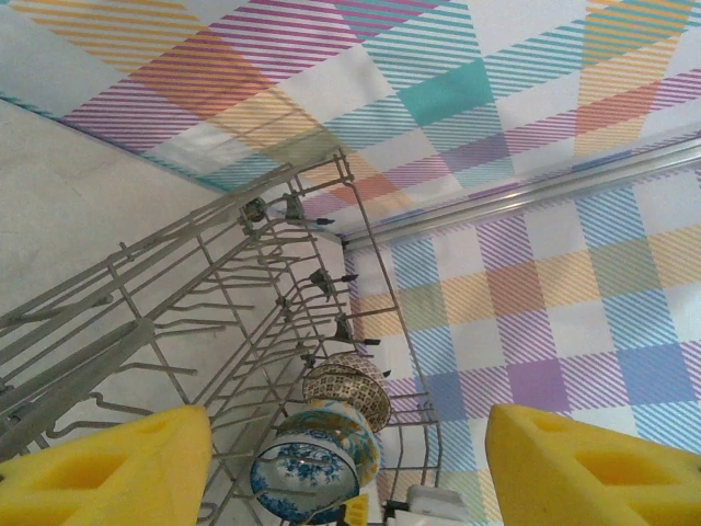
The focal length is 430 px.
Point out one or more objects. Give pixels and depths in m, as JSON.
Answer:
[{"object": "rack", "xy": [165, 318], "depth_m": 0.428}]

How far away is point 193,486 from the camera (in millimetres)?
84

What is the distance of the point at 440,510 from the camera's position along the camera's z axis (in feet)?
0.989

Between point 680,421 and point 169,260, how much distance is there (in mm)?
772

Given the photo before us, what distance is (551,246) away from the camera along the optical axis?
0.766m

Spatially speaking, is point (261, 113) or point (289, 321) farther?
point (289, 321)

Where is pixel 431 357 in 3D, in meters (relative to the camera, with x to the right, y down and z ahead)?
(0.169, 0.182, 0.837)

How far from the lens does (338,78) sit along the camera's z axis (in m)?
0.404

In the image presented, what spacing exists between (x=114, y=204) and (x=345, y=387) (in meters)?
0.318

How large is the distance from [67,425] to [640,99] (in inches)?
27.23

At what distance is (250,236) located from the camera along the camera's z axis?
0.555 metres

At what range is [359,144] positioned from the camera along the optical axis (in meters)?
0.535

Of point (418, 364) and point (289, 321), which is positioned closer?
point (289, 321)

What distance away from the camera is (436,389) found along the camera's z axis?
0.825 meters

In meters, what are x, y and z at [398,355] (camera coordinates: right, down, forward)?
(0.108, 0.184, 0.867)

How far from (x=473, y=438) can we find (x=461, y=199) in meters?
0.441

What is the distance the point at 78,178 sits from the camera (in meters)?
0.378

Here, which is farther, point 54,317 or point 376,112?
point 376,112
